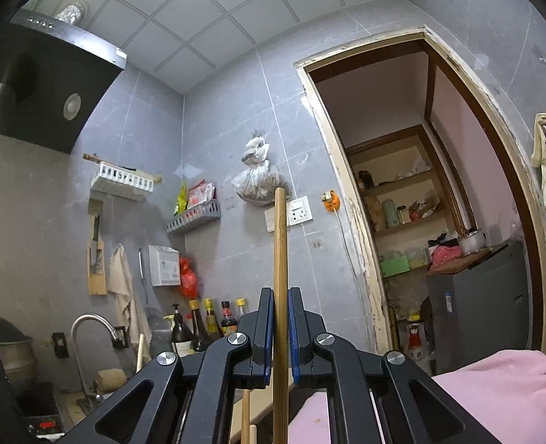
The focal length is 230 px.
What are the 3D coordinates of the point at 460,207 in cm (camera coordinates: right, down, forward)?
(152.3, -14.1, 140.2)

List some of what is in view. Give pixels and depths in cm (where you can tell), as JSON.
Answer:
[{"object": "darker brown chopstick", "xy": [280, 243]}, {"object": "open doorway", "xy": [409, 210], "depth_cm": 174.6}, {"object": "pink cloth", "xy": [502, 388]}, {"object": "range hood", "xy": [37, 79]}]

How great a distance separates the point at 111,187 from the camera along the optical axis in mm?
683

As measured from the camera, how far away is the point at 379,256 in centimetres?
181.8

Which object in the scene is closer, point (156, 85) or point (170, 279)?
point (170, 279)

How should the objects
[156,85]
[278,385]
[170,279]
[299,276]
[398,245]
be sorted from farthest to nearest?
[398,245] → [156,85] → [170,279] → [299,276] → [278,385]

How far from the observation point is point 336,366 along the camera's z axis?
0.061 m

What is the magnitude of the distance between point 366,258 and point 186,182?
0.916m

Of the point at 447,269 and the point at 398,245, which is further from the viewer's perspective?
the point at 398,245

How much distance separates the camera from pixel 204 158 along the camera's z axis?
3.520 feet

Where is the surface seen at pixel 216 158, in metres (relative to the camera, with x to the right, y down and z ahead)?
(-0.264, -0.301, 1.027)

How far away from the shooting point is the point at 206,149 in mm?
1075

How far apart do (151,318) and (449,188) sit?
2189 mm

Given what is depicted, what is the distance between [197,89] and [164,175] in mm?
671

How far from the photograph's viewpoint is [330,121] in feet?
2.718

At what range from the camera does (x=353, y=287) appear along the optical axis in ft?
2.168

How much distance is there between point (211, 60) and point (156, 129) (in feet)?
1.822

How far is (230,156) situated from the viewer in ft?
3.238
